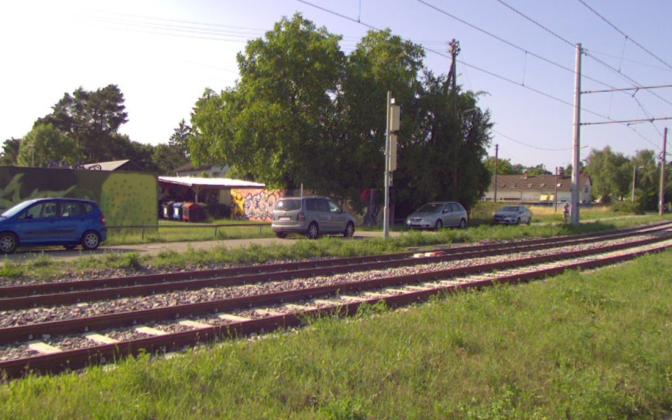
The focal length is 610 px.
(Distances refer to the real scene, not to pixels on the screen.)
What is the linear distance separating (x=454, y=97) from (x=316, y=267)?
29.9 m

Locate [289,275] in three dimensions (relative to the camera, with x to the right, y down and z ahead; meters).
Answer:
(-0.90, 1.21, 11.64)

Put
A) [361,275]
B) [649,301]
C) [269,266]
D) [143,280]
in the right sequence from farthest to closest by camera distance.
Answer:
[269,266]
[361,275]
[143,280]
[649,301]

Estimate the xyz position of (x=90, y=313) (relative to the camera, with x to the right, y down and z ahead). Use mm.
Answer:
(-3062, 1250, 7196)

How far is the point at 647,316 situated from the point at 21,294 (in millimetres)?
8568

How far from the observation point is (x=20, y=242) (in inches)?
595

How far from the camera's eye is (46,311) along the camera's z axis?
7060 mm

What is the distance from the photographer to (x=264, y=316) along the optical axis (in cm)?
769

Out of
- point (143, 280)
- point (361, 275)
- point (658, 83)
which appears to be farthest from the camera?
point (658, 83)

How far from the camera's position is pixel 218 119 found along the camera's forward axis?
38.4m

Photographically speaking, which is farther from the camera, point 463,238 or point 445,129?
point 445,129

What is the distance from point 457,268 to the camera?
13.2 m

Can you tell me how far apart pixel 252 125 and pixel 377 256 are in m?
21.7

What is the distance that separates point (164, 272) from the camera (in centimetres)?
1109

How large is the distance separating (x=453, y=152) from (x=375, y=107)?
269 inches

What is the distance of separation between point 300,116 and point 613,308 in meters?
29.6

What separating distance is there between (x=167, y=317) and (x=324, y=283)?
3.96 metres

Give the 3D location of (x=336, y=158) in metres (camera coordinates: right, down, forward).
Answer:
(-0.06, -3.13, 38.87)

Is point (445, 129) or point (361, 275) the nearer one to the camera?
point (361, 275)

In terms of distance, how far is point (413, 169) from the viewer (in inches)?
1553

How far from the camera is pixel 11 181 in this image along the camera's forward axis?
78.9 ft

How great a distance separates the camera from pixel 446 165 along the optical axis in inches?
1562

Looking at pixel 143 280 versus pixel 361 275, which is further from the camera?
pixel 361 275
